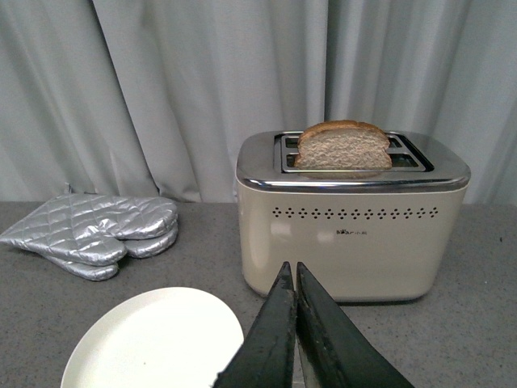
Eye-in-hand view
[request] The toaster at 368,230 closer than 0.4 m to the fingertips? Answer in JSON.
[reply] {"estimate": true}
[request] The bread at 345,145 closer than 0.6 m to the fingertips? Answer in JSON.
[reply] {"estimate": true}
